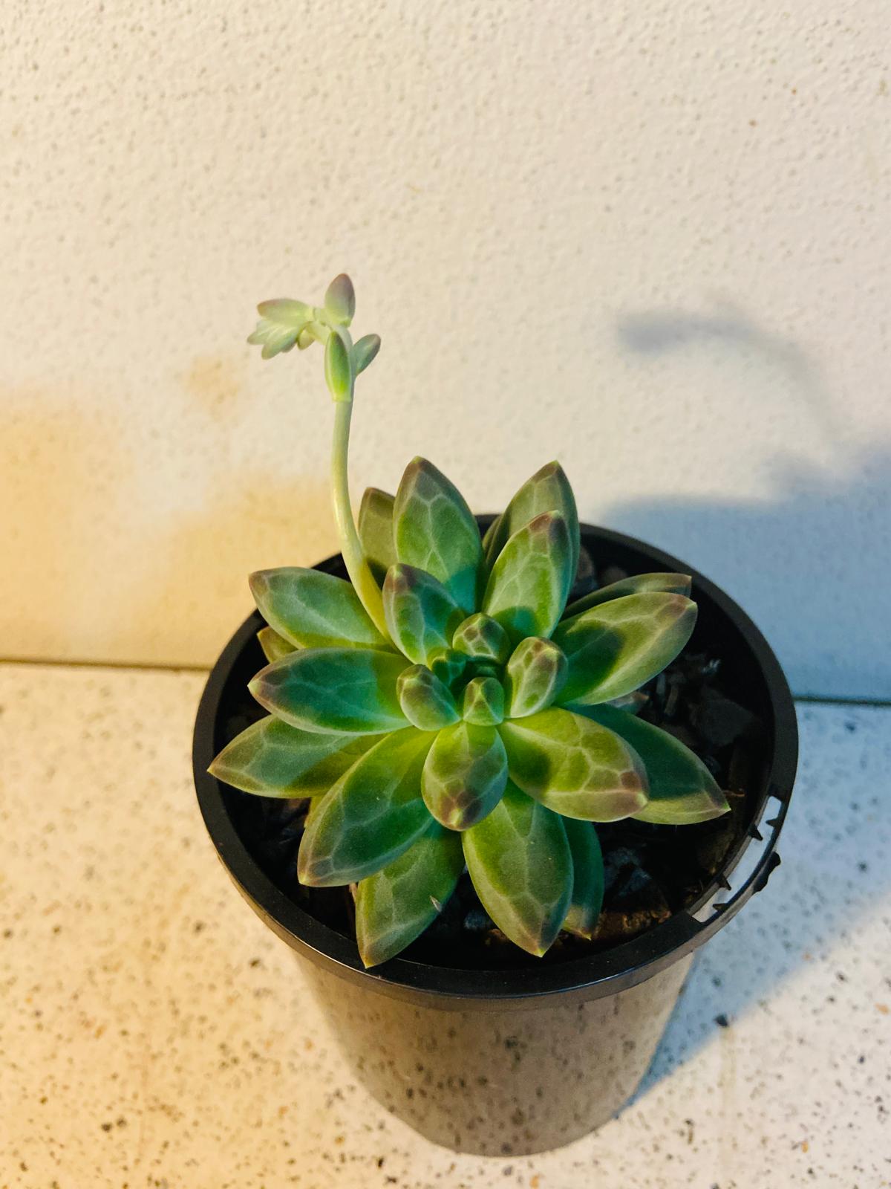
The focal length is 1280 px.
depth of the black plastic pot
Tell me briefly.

25.0 cm, roughly.

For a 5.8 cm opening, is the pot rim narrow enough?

No.

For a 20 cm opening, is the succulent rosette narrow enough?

Yes.

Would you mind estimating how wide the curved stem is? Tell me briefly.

Roughly 0.3 cm.

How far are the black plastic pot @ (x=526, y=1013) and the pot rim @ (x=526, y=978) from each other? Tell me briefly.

Looks like 1.7 cm.

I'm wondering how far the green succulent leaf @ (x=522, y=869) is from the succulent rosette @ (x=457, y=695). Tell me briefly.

About 3.7 cm apart.

